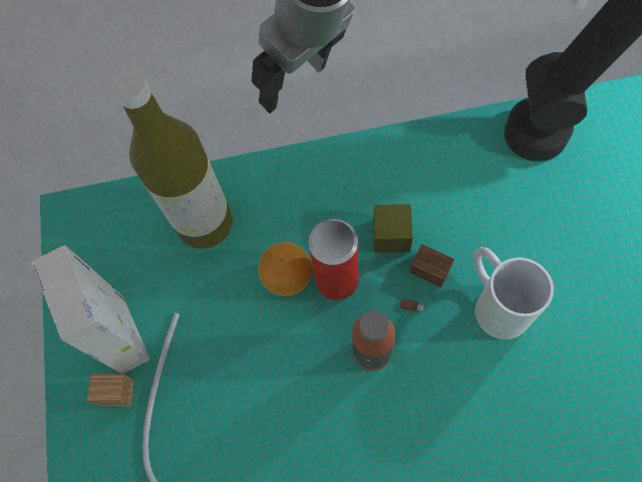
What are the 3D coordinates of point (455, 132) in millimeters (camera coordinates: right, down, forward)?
(184, -149, 881)

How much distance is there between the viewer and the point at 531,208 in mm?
831

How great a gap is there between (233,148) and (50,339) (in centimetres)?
88.8

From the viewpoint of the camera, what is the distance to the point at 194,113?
1.651 metres

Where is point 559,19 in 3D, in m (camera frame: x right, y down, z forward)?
(0.628, -0.583, 1.699)

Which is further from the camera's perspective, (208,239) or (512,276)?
(208,239)

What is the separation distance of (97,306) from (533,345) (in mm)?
495

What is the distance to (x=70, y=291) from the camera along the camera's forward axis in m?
0.635

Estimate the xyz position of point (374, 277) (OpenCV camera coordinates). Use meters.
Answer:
(0.067, 0.046, 0.807)

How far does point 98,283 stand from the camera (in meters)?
0.717

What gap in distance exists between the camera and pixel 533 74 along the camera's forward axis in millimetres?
775

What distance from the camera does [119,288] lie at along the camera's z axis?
82.1cm

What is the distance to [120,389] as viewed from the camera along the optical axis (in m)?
0.732

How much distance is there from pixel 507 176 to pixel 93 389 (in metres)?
0.578

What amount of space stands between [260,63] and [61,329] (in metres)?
0.325

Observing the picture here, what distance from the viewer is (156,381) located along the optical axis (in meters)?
0.766

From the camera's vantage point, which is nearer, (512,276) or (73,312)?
(73,312)

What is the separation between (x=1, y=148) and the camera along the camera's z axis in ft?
5.395

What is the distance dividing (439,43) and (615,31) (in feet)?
3.554

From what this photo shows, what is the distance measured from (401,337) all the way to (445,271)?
0.096 metres
